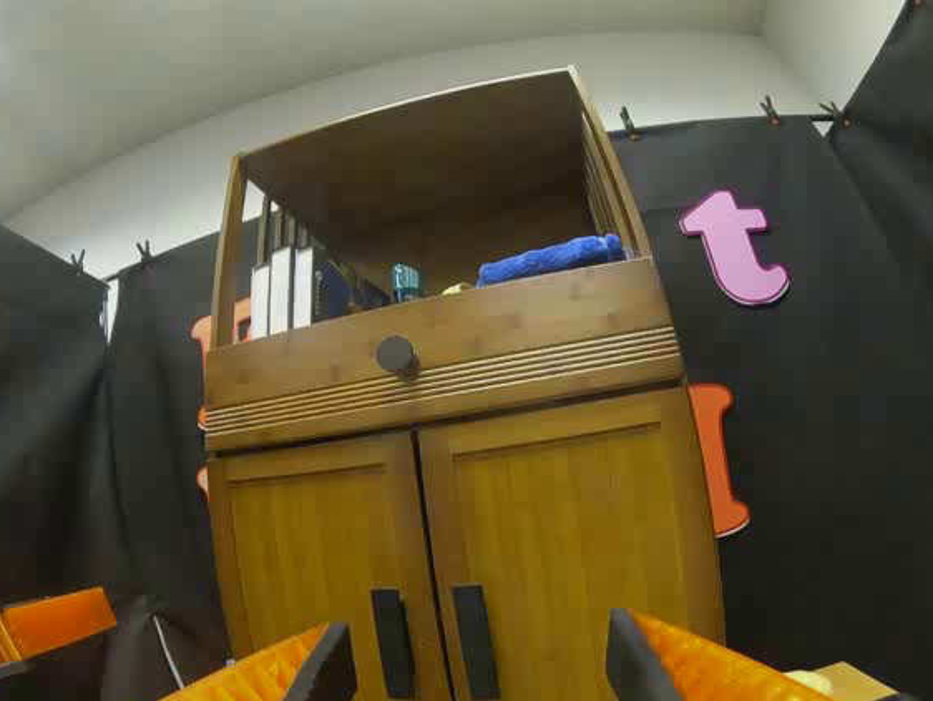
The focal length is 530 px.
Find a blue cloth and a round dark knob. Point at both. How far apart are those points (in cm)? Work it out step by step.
Blue cloth: at (583, 251), depth ≈ 61.3 cm
Round dark knob: at (399, 354), depth ≈ 55.6 cm
Offset in the image plane ≈ 26.0 cm
Depth offset = 61.3 − 55.6 = 5.7 cm
Straight-line distance = √(offset in the image plane² + depth offset²) = √(26.0² + 5.7²) = 26.6 cm
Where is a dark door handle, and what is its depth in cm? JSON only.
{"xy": [472, 620], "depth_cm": 49.3}
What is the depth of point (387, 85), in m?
1.99
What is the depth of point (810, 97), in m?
1.60
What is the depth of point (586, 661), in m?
0.48
